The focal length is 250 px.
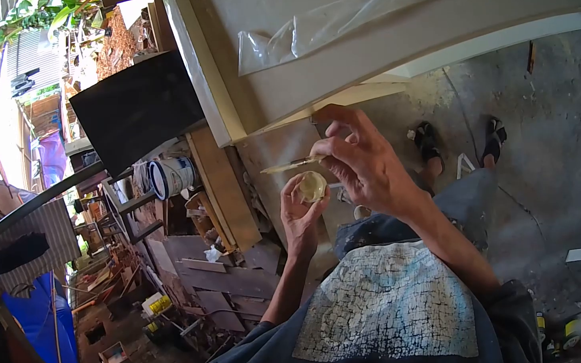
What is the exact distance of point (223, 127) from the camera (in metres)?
0.184

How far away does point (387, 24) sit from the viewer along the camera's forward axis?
0.339ft

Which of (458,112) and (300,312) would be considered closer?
(300,312)

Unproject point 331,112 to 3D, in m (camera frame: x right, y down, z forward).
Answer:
(0.045, -0.076, 0.259)

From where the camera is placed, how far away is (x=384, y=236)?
0.485 meters

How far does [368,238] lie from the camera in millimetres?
494

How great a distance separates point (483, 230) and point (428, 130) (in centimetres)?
73.4

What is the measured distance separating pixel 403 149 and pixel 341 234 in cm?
83.8

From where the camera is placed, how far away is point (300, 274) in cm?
43.8

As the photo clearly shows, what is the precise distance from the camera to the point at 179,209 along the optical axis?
6.172ft

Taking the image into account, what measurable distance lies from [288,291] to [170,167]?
93.6 cm

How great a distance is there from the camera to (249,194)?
1356 mm

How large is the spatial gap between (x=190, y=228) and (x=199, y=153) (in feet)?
3.323

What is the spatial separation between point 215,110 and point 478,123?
1.205 metres

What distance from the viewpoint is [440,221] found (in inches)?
10.23

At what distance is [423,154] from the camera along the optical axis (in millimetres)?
1053

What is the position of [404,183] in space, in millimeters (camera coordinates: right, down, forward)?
(134, 3, 264)

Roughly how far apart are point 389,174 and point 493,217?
496mm

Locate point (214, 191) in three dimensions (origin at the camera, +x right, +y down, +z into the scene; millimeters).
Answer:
(-393, 53, 1226)
